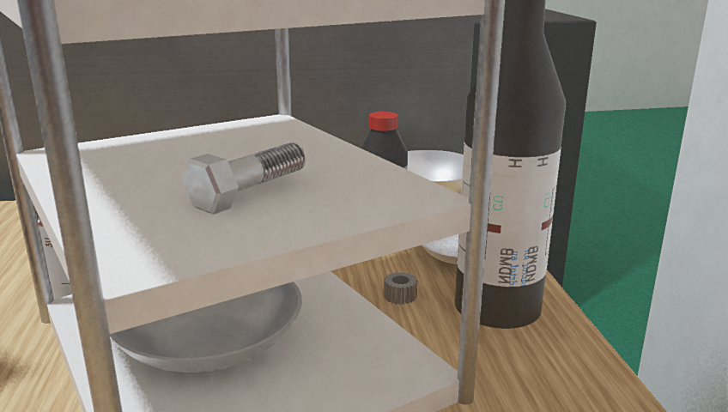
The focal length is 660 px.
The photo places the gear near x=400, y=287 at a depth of 57.8 centimetres.
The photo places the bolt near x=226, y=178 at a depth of 38.4 centimetres.
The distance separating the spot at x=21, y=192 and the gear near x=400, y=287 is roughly 31.7 centimetres.
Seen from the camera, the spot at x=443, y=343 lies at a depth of 52.8 centimetres.
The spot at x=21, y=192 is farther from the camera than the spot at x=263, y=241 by 15.7 centimetres.
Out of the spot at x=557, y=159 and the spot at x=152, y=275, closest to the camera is the spot at x=152, y=275.
